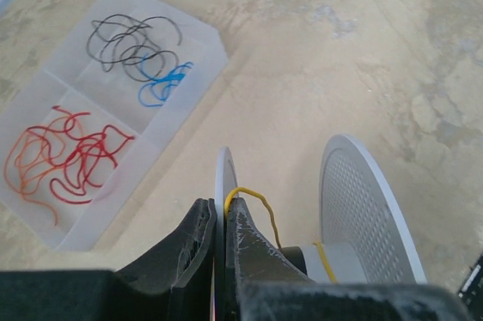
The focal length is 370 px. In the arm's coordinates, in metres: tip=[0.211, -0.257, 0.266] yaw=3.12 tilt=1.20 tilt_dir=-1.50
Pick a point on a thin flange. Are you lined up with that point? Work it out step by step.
Thin flange: pixel (225, 181)
Where the gripper would land if lowered vertically: (285, 254)
Offset right in the image ≈ -0.001 m
Offset up in the image ≈ 0.012 m
Image right, in the arm's axes = (cos(yaw), sin(yaw)) = (cos(3.12), sin(3.12)) = (-1.000, 0.022)
Image up, in the arm's axes = (-sin(yaw), cos(yaw)) = (-0.022, -1.000)
Move = offset right × image right + offset up × image up = -0.001 × (-1.000, 0.022) + 0.012 × (-0.022, -1.000) = (0.001, -0.012) m
New position = tip + move = (0.211, -0.257) + (0.001, -0.012) = (0.212, -0.269) m
Length of the move = √(0.001² + (-0.012)²) = 0.012 m
Lined up (within 0.02 m)? 0.012 < 0.02, so yes
